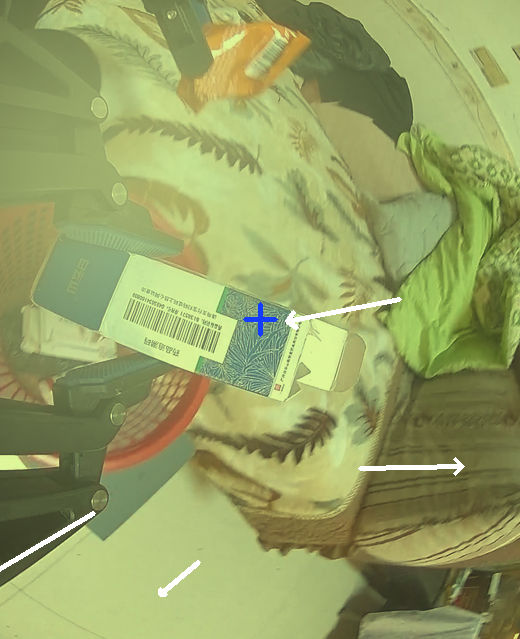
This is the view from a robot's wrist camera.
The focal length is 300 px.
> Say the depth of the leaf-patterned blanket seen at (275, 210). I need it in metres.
0.38m
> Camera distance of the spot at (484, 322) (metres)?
0.64m
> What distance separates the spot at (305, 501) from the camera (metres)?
0.35m
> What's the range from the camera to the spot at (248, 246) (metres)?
0.32m
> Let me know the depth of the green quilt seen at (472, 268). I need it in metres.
0.62m
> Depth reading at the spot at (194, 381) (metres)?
0.23m
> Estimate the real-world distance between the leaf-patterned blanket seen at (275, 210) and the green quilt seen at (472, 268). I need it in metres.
0.59m
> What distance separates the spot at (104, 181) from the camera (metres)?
0.07m
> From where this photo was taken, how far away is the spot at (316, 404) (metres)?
0.35m
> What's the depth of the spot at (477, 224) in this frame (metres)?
0.63m
